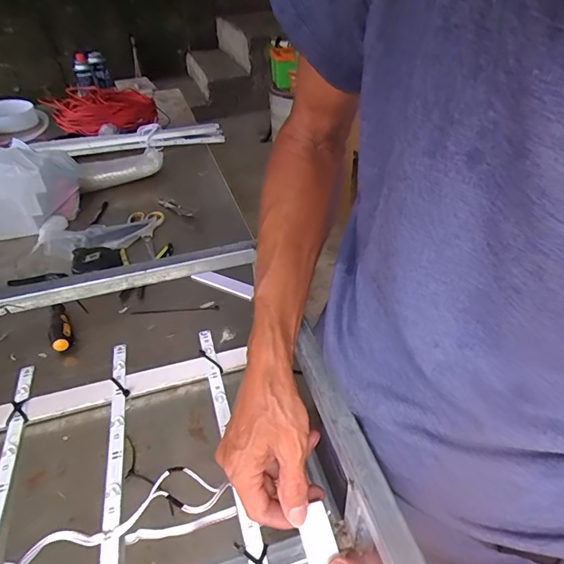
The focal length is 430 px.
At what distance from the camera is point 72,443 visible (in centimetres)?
54.8

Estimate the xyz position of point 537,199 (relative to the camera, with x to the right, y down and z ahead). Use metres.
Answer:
(0.106, -0.034, 0.179)

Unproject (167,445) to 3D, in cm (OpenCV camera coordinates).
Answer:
(-14.4, 20.6, 54.3)

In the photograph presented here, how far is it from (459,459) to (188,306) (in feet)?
1.809

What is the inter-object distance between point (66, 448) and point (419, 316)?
490 millimetres

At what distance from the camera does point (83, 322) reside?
70.5cm

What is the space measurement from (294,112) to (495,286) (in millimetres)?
260

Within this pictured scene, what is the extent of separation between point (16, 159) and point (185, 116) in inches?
26.83

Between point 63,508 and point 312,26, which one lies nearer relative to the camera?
point 312,26

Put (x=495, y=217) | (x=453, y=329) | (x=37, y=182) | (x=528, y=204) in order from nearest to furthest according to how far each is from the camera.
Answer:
(x=528, y=204)
(x=495, y=217)
(x=453, y=329)
(x=37, y=182)

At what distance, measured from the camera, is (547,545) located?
261 millimetres

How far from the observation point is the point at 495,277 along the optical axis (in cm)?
22.2

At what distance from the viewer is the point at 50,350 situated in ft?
2.182

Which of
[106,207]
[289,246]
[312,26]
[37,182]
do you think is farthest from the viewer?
[106,207]

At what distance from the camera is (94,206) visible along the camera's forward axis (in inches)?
39.56

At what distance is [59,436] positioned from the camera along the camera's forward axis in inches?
21.79

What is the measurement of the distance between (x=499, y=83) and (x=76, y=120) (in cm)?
132.1

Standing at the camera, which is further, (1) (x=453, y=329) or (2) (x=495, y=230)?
(1) (x=453, y=329)

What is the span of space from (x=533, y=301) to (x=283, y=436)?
8.17 inches

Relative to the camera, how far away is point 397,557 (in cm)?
25.3

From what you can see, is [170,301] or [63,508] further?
[170,301]

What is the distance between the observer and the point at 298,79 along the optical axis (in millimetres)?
376

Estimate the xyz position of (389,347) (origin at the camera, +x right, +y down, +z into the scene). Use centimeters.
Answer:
(7.6, 4.6, 30.4)
